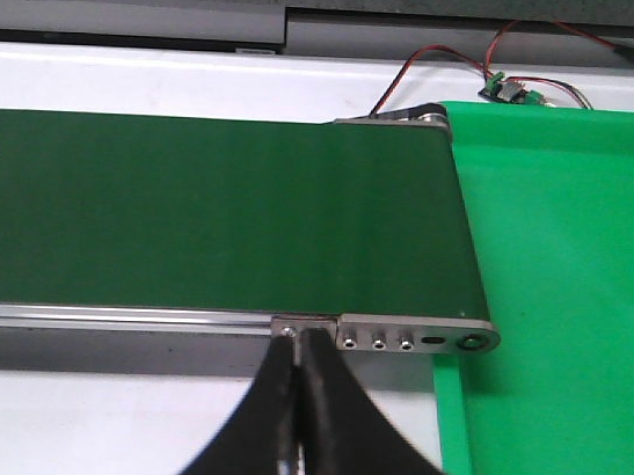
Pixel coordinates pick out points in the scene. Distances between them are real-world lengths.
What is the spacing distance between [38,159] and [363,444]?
330 mm

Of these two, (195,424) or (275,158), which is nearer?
(195,424)

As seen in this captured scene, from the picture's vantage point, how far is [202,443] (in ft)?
1.026

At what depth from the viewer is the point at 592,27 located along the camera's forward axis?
20.88 inches

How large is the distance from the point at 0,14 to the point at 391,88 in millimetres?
361

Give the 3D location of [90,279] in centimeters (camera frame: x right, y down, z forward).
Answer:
(-11.6, 2.2, 29.2)

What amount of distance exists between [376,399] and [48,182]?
0.230 meters

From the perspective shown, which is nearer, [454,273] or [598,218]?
[454,273]

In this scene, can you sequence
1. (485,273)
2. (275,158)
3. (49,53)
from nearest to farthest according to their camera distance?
(275,158)
(485,273)
(49,53)

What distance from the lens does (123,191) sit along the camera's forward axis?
0.331 m

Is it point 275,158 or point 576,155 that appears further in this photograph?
point 576,155

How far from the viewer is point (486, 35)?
0.534 m

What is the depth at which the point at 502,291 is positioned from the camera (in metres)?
0.382

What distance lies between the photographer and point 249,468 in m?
0.069

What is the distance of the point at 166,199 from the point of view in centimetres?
33.0

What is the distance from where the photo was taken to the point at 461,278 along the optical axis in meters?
0.305

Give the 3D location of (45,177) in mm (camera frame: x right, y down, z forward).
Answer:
(-161, -35, 334)

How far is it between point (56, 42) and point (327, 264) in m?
0.397

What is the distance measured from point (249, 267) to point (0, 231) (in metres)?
0.138

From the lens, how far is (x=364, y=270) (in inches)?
12.06

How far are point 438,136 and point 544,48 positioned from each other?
0.242 metres

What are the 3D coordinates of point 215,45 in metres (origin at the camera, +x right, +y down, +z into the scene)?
(-0.099, -0.186, 0.547)

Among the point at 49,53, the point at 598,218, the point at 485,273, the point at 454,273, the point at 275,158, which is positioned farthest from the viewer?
the point at 49,53
